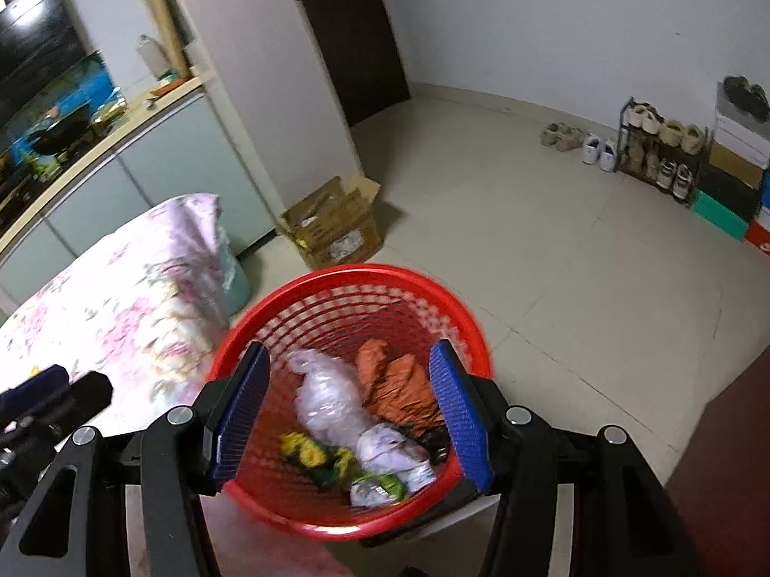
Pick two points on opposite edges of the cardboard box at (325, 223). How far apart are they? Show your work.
Actual span ≈ 31.2 cm
Edges: (284, 232), (374, 213)
Span in pixels = √((374 - 284)² + (232 - 213)²) = 92 px
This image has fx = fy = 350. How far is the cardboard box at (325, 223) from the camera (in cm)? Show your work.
Depth = focal length × actual span / span in pixels = 350 × 31.2 / 92 = 118.7 cm
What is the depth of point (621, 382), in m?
0.657
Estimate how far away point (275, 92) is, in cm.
94.3
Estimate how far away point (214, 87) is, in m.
0.937
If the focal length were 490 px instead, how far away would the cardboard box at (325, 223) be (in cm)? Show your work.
Depth = focal length × actual span / span in pixels = 490 × 31.2 / 92 = 166.2 cm
